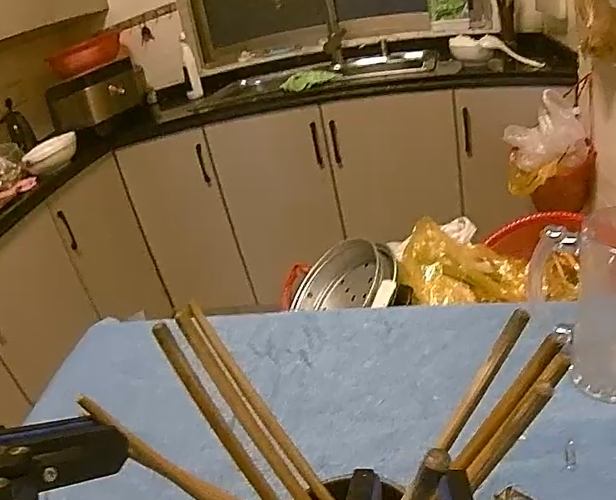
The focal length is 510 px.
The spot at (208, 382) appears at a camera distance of 50 centimetres.
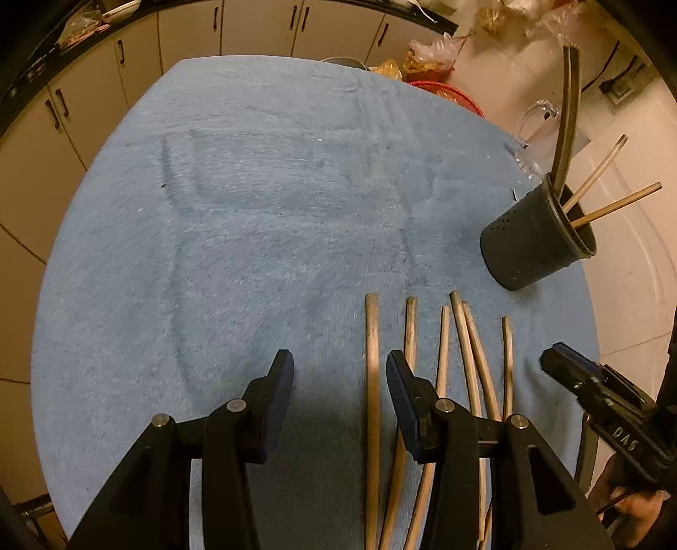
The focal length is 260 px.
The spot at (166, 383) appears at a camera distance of 12 centimetres.
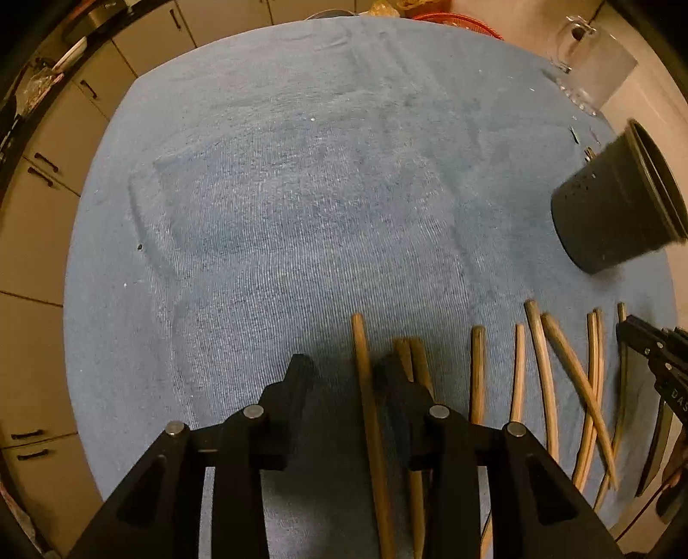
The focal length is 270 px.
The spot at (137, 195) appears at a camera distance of 14 centimetres.
